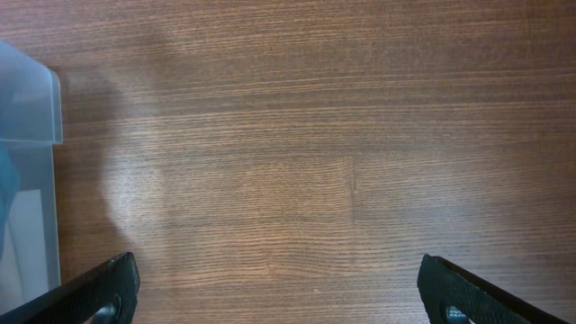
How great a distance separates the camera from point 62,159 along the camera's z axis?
10.20 inches

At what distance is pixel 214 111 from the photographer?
260 millimetres

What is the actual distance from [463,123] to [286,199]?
0.170 metres

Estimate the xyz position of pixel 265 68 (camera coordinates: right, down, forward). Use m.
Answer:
(-0.018, -0.082, 0.261)

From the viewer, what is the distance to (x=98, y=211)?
257 millimetres

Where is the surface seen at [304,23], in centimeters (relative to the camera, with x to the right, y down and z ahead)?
(1.7, -12.4, 26.2)

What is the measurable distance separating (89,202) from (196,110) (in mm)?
126

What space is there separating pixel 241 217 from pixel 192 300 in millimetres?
83

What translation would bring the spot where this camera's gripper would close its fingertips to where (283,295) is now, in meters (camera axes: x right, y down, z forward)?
(-0.001, 0.081, 0.156)

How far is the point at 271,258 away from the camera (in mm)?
253

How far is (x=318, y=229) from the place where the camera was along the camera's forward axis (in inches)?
9.97

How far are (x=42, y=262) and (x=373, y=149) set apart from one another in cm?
29.8

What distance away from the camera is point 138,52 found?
263mm

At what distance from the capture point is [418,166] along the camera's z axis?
25.5 centimetres

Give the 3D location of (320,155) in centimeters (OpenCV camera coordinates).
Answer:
(3.1, -0.5, 25.6)

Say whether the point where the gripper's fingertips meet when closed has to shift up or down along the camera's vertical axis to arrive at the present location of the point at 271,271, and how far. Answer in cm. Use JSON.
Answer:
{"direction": "down", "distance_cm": 6.1}

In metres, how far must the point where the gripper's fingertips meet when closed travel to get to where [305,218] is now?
0.161

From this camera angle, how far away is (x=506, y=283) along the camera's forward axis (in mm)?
249

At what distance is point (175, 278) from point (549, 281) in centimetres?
32.2

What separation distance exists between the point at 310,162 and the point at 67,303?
208 mm

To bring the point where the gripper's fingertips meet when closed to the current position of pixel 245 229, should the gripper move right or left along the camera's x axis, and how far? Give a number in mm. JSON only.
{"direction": "left", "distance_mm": 35}

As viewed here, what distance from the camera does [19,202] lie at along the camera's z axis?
8.77 inches
